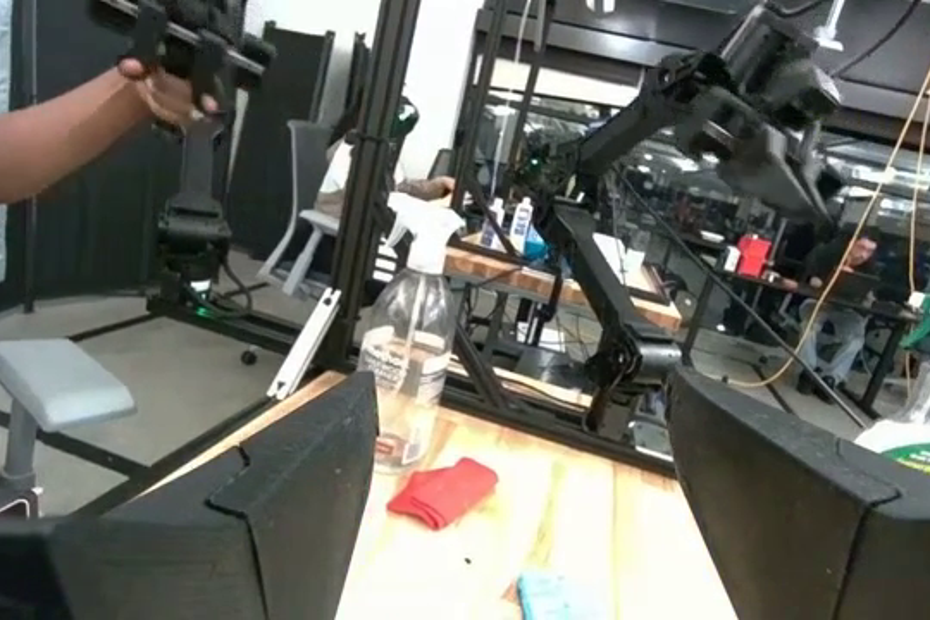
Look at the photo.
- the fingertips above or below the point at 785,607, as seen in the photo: above
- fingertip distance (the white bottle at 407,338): 0.402 meters
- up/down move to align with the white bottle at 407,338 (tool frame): down: 0.150 meters
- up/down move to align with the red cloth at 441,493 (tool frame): down: 0.278 meters
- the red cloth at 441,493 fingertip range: 0.422 meters
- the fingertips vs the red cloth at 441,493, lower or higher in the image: higher
